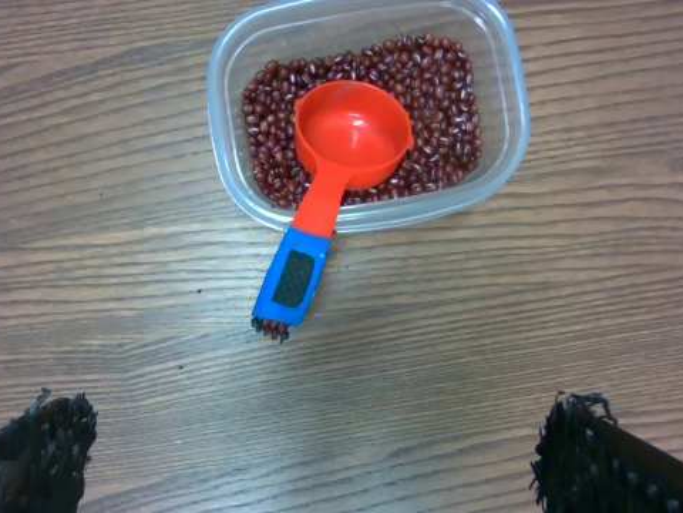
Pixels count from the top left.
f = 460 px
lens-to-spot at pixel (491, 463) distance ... 31.1 cm.
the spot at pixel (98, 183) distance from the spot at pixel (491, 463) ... 31.9 cm.
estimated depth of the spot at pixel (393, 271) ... 30.7 cm.
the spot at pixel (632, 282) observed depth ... 31.6 cm.
